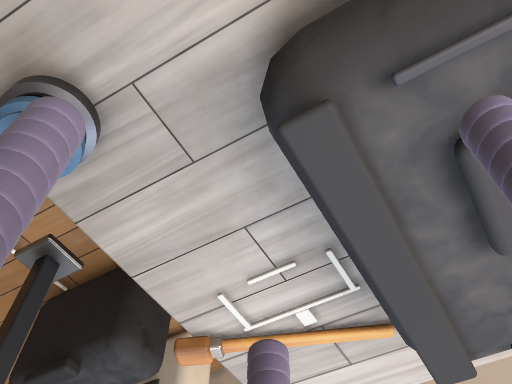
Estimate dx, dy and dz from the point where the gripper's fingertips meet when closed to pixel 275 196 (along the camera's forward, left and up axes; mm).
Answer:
(489, -21, 0)

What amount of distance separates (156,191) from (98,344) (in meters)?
0.985

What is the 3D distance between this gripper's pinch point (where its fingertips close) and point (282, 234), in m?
0.530

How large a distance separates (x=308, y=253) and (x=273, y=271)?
5.7cm

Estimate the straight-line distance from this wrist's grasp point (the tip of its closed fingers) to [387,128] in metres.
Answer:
0.287

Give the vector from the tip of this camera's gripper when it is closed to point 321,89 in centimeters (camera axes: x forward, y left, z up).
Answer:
(25.7, -4.9, 8.9)

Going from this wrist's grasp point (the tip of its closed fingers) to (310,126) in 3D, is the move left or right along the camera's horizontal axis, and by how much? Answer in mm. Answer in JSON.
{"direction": "right", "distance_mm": 39}

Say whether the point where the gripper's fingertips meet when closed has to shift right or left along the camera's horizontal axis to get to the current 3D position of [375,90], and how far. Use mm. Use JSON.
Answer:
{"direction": "right", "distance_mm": 90}

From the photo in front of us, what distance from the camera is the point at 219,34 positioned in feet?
1.627

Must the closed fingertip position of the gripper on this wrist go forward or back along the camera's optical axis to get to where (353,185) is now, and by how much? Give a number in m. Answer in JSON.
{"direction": "forward", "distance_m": 0.280}

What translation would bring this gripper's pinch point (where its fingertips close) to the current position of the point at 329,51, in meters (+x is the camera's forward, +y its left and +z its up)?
(0.257, -0.055, 0.120)

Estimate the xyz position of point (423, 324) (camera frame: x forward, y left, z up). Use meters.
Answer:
(0.517, -0.181, -0.143)

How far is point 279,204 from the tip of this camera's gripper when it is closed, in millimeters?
497

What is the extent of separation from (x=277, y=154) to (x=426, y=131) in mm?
220

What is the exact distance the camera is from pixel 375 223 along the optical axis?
43.4cm

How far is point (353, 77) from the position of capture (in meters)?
0.378

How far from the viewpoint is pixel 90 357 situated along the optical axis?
56.04 inches

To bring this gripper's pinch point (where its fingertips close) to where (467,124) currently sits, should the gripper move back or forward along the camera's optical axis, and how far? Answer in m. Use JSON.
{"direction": "back", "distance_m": 0.023}

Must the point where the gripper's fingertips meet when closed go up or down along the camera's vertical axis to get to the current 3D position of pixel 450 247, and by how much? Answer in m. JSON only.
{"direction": "down", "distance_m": 0.048}

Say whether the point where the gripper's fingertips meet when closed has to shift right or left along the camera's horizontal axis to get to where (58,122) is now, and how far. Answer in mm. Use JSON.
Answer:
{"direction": "left", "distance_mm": 46}
